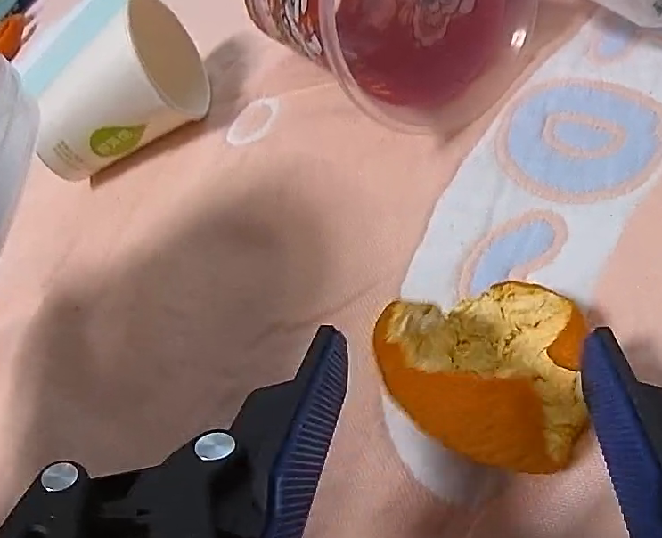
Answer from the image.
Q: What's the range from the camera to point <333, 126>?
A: 21.6 centimetres.
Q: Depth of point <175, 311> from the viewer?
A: 20.3 centimetres.
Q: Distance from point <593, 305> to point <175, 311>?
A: 14.6 centimetres.
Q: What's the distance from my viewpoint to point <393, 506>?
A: 13.4 centimetres.
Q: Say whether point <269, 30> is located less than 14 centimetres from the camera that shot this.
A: No.
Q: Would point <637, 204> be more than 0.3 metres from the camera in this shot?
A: No.
